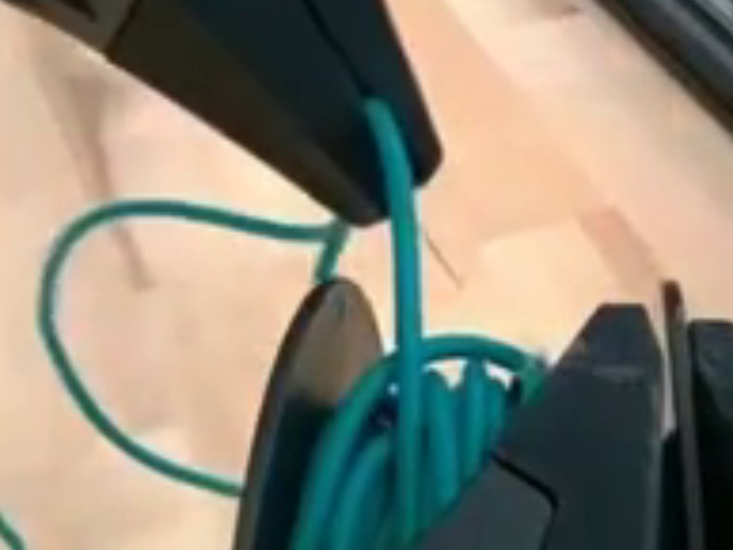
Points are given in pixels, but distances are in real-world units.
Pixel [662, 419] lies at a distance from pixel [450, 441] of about 3.1 cm.
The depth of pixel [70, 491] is 28.2 cm.
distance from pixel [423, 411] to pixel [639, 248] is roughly 23.5 cm
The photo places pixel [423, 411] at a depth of 11.4 cm.
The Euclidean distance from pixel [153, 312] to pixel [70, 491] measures 5.6 cm.
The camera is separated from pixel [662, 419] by 8.3 cm.
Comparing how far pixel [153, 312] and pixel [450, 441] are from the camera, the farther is pixel [153, 312].
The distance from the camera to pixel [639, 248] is 33.7 cm.
